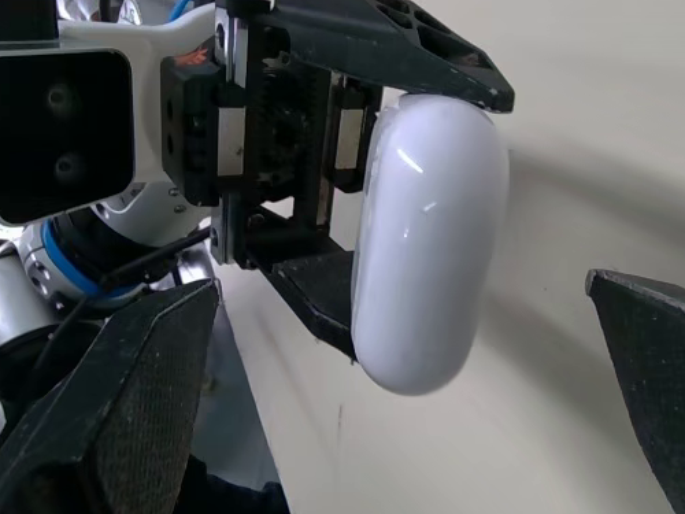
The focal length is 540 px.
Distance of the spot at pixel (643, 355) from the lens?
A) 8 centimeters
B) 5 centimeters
A) 8 centimeters
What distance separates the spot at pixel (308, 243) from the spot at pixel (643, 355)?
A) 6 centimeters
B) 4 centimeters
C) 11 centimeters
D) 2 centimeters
C) 11 centimeters
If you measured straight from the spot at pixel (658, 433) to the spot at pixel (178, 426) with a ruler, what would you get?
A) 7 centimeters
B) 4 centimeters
A) 7 centimeters
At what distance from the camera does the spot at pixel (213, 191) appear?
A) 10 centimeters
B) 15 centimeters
B) 15 centimeters
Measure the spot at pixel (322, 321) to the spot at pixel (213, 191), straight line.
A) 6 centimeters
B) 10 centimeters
A) 6 centimeters
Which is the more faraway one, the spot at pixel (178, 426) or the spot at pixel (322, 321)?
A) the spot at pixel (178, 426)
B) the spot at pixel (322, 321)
B) the spot at pixel (322, 321)
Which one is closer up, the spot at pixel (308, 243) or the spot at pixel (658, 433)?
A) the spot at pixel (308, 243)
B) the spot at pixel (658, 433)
B) the spot at pixel (658, 433)
